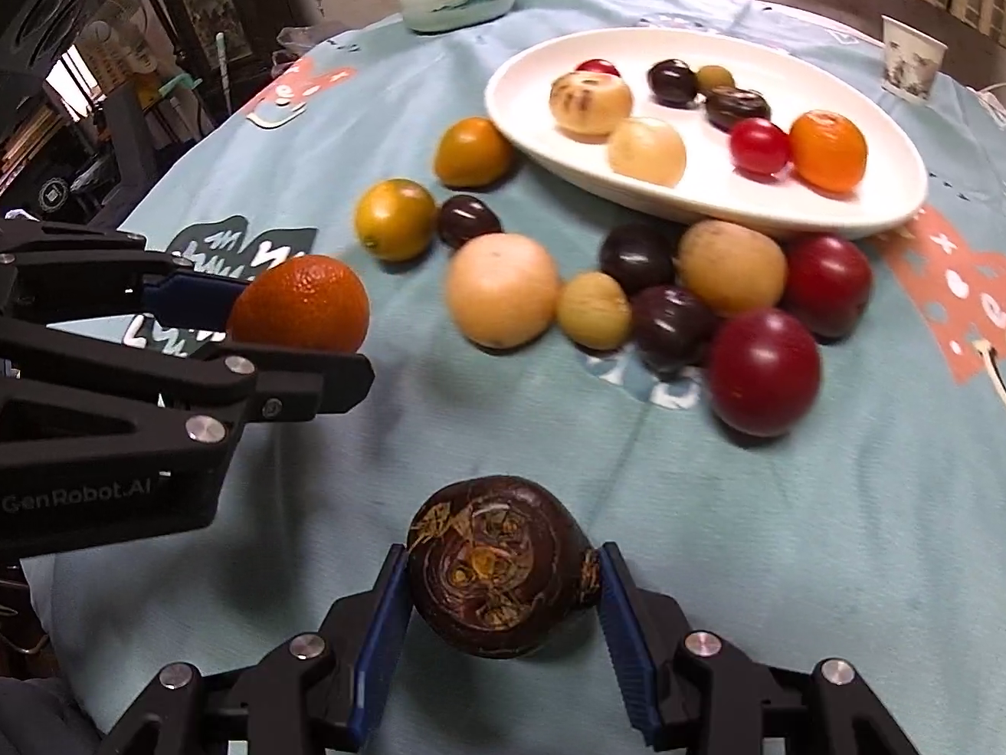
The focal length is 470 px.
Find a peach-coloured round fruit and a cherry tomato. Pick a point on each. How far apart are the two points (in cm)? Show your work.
Peach-coloured round fruit: pixel (503, 283), depth ≈ 15.4 cm
Cherry tomato: pixel (758, 145), depth ≈ 16.9 cm
Gap in the image plane ≈ 14.9 cm
Depth gap = 16.9 - 15.4 = 1.5 cm
Distance = sqrt(gap in the image plane^2 + depth gap^2) = sqrt(14.9^2 + 1.5^2) = 15.0 cm
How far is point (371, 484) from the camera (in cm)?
15.5
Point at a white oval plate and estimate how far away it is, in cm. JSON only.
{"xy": [715, 189], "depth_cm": 18.6}
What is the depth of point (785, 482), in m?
0.135
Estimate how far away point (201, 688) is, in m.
0.061
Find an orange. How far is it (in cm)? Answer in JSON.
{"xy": [306, 303], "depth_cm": 11.6}
